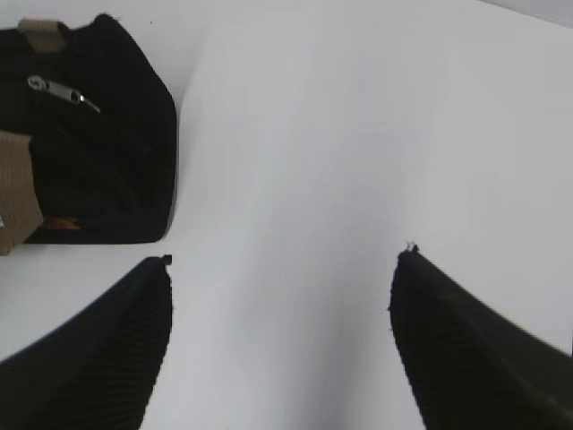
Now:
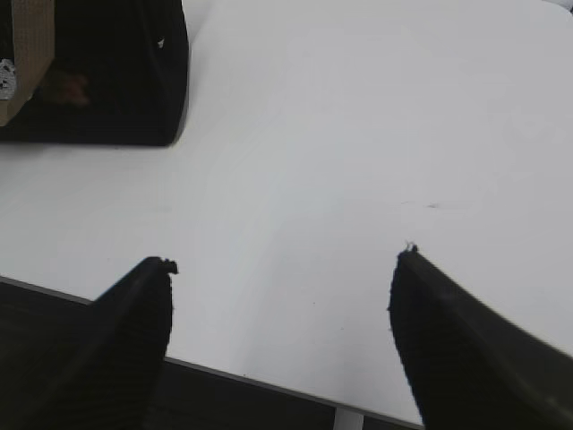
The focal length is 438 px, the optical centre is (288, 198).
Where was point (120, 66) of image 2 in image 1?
[105, 213]
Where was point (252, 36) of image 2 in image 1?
[242, 88]
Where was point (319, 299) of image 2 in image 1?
[287, 399]
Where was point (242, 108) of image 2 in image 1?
[229, 188]
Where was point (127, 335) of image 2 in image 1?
on the gripper
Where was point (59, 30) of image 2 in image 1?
[43, 201]
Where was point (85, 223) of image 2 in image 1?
hidden
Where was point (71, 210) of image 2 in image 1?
[76, 308]
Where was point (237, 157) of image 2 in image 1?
[223, 248]
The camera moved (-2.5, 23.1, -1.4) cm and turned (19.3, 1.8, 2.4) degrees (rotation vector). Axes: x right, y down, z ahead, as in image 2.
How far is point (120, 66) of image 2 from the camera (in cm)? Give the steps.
In image 1: (105, 213)
Lens distortion: small
Corrected for the turn = (105, 213) rotated by (-19.3, -1.8, -2.4) degrees = (78, 379)
Parallax in y = 379 - 66 = 313 px
Pixels from centre = 379 - 198 = 181 px
Depth = (focal length * move down - pixels from centre * move ahead) / parallax = (438 * 23.1 - 181 * (-1.4)) / 313 = (10117.8 - (-253.4)) / 313 = 10371.2 / 313 = 33.1 cm
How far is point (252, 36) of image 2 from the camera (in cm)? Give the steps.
In image 1: (242, 88)
Lens distortion: small
Corrected for the turn = (242, 88) rotated by (-19.3, -1.8, -2.4) degrees = (228, 240)
Parallax in y = 240 - 36 = 204 px
Pixels from centre = 240 - 198 = 42 px
Depth = (focal length * move down - pixels from centre * move ahead) / parallax = (438 * 23.1 - 42 * (-1.4)) / 204 = (10117.8 - (-58.8)) / 204 = 10176.6 / 204 = 49.9 cm
